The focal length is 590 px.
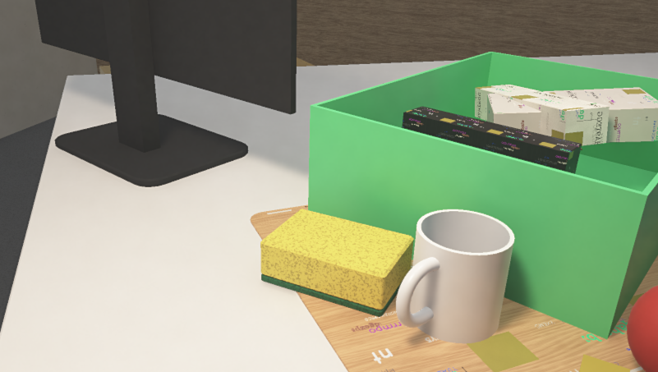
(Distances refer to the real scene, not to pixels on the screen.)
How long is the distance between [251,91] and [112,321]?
0.280m

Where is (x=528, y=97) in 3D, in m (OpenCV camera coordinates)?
(0.227, -0.101, 0.667)

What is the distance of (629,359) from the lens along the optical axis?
0.422 meters

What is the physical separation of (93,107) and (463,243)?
0.700 meters

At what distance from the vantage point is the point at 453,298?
41.8cm

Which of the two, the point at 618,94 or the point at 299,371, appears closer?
the point at 299,371

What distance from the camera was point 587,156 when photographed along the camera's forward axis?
0.800 metres

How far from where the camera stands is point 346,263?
456 millimetres

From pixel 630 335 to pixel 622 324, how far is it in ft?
0.223

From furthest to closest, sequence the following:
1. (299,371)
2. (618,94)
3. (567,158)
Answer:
1. (618,94)
2. (567,158)
3. (299,371)

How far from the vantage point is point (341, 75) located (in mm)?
1209

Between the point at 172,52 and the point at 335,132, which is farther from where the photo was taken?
the point at 172,52

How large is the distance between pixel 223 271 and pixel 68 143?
14.69 inches

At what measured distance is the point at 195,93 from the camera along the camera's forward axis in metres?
1.044

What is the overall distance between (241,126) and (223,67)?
0.249 meters

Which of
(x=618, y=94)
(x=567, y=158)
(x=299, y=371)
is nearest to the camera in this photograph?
(x=299, y=371)

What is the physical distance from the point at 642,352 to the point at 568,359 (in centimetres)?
5.2

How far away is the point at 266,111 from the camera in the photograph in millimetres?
958

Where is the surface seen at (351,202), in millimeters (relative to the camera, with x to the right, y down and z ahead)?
(21, 16, 567)

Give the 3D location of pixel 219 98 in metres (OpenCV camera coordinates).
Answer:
(-0.188, -0.150, 1.015)

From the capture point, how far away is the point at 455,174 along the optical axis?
48.3cm

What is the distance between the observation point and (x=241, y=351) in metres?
0.420
